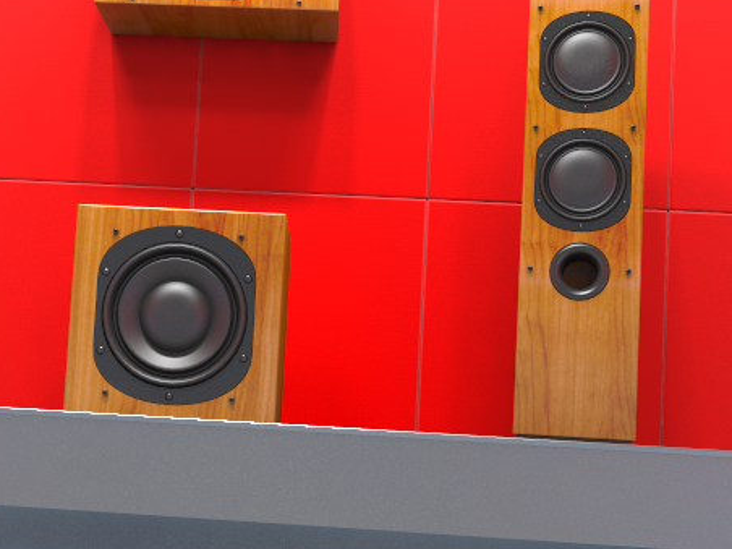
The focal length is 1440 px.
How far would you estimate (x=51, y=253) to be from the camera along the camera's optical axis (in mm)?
3036

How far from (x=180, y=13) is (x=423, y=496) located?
1.22m

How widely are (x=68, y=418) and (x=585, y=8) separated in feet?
3.79

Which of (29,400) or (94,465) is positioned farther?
(29,400)

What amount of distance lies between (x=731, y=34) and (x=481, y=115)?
55cm

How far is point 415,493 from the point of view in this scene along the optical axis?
2.22 metres

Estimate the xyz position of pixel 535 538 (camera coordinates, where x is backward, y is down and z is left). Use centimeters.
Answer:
(-222, 40, -26)

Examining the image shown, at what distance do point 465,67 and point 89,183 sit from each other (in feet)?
2.76

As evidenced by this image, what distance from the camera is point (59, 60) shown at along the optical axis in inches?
121

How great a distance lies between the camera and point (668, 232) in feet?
10.1

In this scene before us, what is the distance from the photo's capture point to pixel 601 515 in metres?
2.22

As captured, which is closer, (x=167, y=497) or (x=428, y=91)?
(x=167, y=497)

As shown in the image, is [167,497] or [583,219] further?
[583,219]

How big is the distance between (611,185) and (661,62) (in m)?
0.68

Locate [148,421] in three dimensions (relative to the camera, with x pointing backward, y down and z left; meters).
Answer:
(-2.22, 0.23, 0.34)

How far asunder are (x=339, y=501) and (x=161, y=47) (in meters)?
1.28

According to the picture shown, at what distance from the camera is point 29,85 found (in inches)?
121

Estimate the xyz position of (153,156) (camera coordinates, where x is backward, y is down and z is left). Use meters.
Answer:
(-3.07, -0.25, 0.46)

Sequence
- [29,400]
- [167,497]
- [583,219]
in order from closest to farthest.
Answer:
1. [167,497]
2. [583,219]
3. [29,400]

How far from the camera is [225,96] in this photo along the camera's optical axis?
3085 mm

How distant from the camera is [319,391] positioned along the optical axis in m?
3.02

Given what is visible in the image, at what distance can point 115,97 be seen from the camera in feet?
10.1

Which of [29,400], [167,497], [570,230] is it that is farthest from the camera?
[29,400]
